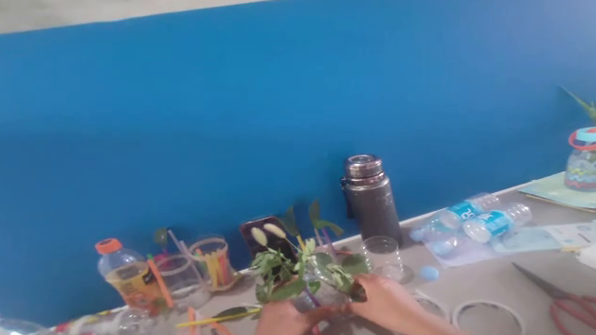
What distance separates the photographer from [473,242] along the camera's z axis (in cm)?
53.9

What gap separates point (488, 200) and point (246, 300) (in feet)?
1.856

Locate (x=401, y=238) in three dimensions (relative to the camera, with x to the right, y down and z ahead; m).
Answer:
(0.216, 0.199, 0.585)

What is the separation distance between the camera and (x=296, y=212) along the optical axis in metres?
0.580

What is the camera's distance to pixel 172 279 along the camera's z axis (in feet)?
1.906

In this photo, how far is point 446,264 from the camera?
1.637ft

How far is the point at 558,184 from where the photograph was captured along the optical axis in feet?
2.183

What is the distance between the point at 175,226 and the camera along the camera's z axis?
22.03 inches

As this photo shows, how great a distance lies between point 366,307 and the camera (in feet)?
1.270

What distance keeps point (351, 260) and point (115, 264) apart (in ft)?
1.362

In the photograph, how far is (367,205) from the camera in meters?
0.543

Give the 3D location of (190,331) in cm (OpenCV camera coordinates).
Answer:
(-17.6, 36.7, 49.8)

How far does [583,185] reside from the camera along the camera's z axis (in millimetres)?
625

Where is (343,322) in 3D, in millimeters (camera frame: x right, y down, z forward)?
(71, 322, 432)
